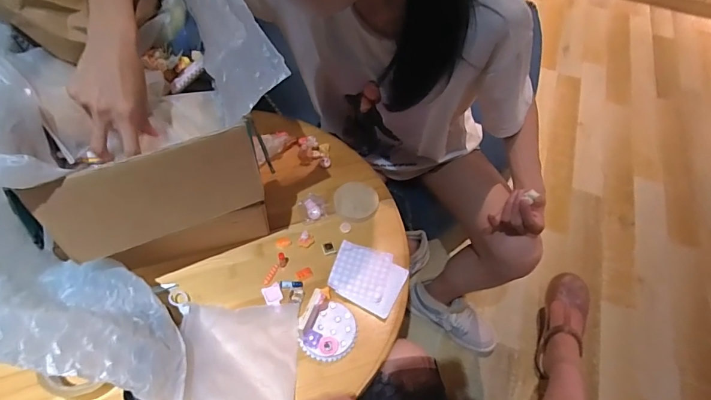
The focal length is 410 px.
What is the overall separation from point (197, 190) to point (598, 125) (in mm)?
1453

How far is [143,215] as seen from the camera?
43.9 cm

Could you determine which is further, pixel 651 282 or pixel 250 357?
pixel 651 282

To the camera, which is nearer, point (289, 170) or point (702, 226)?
point (289, 170)

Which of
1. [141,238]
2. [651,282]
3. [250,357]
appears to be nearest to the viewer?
[141,238]

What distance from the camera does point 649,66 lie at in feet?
5.297

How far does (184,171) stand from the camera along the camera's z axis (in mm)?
431

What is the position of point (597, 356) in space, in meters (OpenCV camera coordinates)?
(0.604, 0.390, 1.023)

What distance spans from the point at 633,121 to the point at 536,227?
3.748 feet

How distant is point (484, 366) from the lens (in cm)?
99.4

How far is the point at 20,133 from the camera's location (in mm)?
408

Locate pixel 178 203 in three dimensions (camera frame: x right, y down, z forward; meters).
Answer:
(-0.194, 0.004, 0.451)

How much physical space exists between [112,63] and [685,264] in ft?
4.648

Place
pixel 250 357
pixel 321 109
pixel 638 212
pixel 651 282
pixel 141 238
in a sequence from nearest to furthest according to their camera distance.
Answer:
pixel 141 238
pixel 250 357
pixel 321 109
pixel 651 282
pixel 638 212

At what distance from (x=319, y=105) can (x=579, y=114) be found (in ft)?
3.692

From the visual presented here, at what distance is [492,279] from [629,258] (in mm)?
676

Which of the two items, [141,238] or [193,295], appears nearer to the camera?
[141,238]

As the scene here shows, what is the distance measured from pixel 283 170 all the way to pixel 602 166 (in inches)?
45.11

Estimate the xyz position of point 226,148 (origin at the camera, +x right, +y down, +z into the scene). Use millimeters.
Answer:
(-136, -54, 435)

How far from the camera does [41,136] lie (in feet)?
1.454

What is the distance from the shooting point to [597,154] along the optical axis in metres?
1.373

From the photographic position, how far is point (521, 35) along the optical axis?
0.528 metres

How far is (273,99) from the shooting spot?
1021mm
